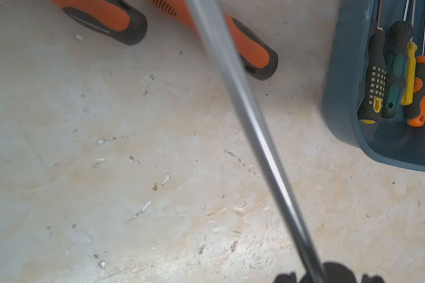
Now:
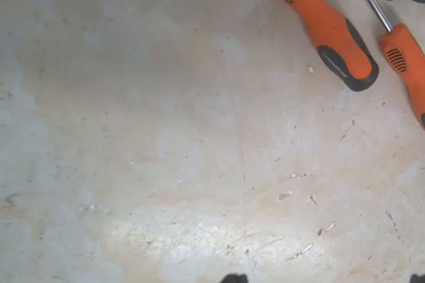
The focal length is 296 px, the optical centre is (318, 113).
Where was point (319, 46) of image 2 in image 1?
[64, 9]
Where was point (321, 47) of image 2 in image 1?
[65, 9]
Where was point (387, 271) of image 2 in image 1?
[247, 203]
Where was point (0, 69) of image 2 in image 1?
out of view
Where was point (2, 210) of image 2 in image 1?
out of view
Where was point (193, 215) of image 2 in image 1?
out of view
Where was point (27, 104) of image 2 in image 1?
out of view
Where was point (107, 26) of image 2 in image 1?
out of view
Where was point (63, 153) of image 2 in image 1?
out of view
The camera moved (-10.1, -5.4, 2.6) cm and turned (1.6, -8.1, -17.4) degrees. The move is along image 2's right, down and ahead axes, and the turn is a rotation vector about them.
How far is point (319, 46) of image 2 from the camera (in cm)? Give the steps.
In image 1: (64, 9)
Lens distortion: small, but non-square pixels can throw off triangulation
Estimated depth: about 16.5 cm
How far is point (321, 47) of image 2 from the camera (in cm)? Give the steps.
In image 1: (65, 9)
Lens distortion: small, but non-square pixels can throw off triangulation
Estimated depth: about 16.4 cm
